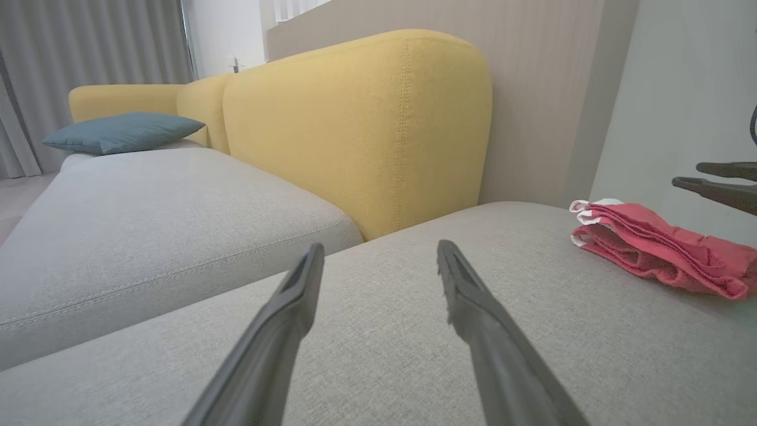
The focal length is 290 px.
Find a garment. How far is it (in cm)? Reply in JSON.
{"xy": [656, 249], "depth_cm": 26.2}
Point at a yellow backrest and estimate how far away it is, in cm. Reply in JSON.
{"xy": [355, 129], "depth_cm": 57.0}
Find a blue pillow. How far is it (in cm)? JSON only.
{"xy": [118, 131], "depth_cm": 113.5}
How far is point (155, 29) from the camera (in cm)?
258.0
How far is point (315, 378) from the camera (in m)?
0.175
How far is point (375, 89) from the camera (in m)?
0.513
